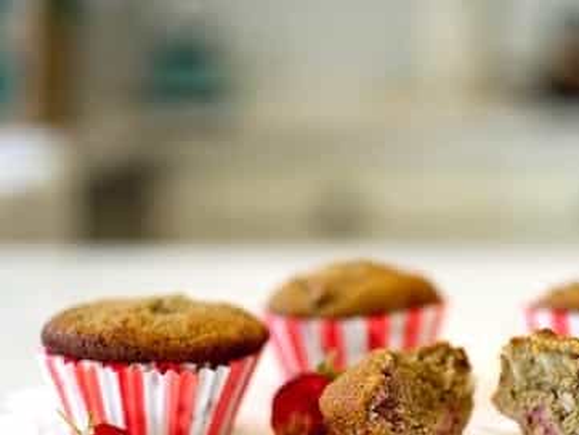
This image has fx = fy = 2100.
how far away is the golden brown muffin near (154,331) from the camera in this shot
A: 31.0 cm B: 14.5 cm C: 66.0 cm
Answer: C
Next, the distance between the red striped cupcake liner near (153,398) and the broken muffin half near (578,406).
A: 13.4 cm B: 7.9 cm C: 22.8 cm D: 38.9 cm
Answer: A
